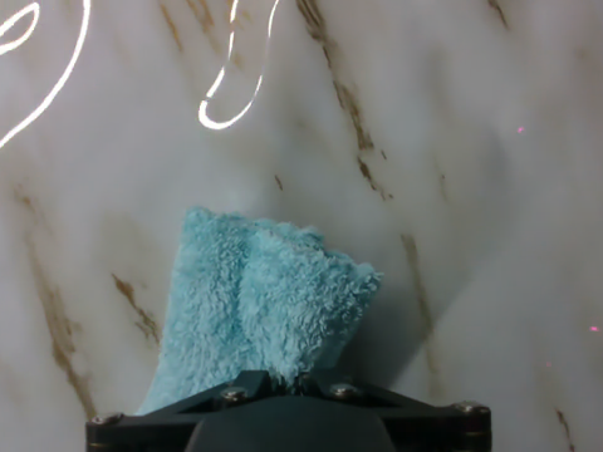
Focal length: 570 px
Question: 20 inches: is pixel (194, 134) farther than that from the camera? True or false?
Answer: False.

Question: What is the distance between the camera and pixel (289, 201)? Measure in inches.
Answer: 9.8 inches.

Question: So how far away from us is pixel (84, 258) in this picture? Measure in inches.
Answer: 9.9 inches.

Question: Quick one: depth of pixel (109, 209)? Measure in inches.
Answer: 9.9 inches.

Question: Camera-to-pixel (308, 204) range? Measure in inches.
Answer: 9.8 inches.

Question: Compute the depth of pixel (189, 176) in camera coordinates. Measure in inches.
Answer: 9.9 inches.

